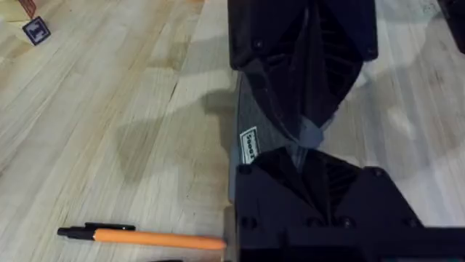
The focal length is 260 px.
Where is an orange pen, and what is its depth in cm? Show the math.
Position in the image: (115, 233)
Edge pixels: (59, 229), (223, 241)
Span in pixels = √((223 - 59)² + (241 - 229)²) = 164 px
Actual span ≈ 14.2 cm
Distance = focal length · actual span / span in pixels = 260 · 14.2 / 164 = 22.5 cm
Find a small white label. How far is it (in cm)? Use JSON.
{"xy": [249, 135], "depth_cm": 22.9}
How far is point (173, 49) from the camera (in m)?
0.361
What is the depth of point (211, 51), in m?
0.363
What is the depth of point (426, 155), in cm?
28.8
